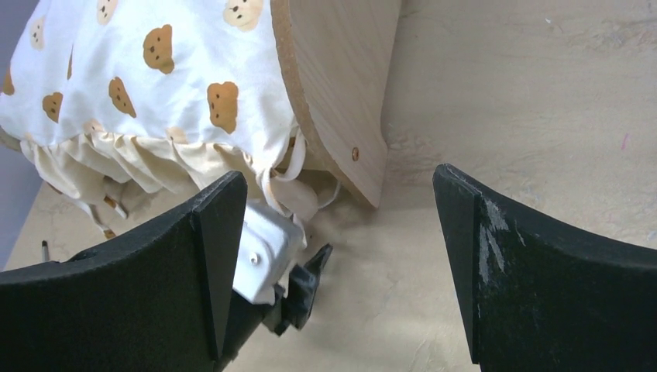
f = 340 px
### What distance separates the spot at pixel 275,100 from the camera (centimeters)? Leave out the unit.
25.9

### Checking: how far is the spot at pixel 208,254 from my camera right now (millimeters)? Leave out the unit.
102

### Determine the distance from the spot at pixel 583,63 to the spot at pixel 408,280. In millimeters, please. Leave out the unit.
287

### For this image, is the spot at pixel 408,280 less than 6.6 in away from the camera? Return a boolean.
False

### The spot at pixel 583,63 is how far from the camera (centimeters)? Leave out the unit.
34.3

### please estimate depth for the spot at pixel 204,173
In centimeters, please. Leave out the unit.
30.1

